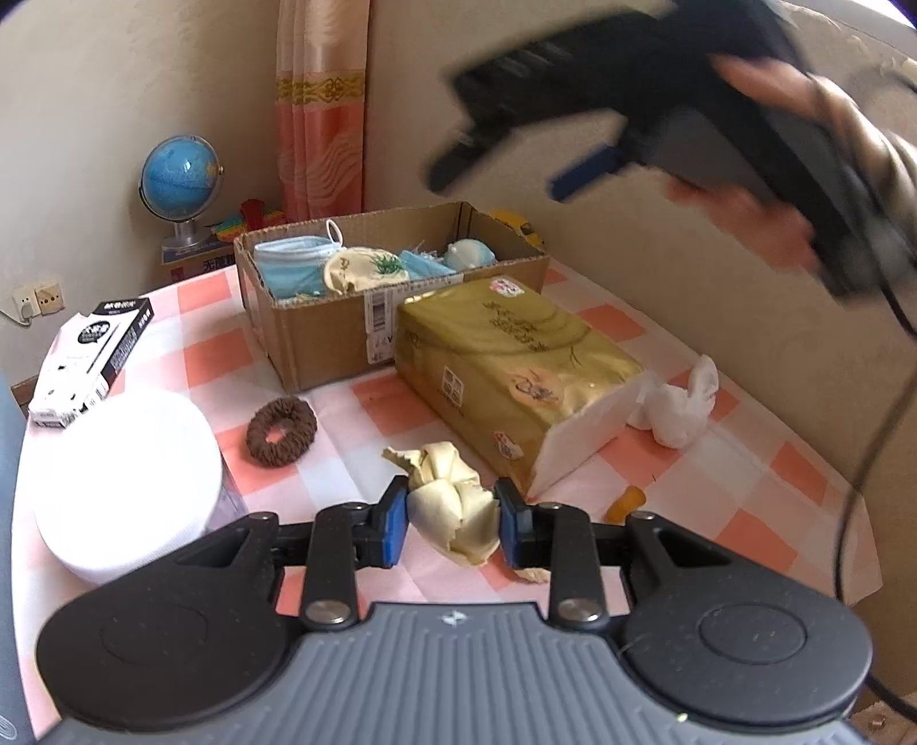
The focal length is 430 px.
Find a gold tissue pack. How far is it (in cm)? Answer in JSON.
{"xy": [514, 371], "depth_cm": 22.1}
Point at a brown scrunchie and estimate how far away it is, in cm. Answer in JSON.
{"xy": [294, 415], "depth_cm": 24.4}
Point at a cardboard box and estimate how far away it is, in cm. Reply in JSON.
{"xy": [313, 340], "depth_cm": 25.7}
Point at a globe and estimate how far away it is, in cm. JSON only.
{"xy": [179, 177], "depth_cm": 74.1}
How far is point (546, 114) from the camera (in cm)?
13.2
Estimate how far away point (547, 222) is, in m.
0.492
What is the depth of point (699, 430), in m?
0.263
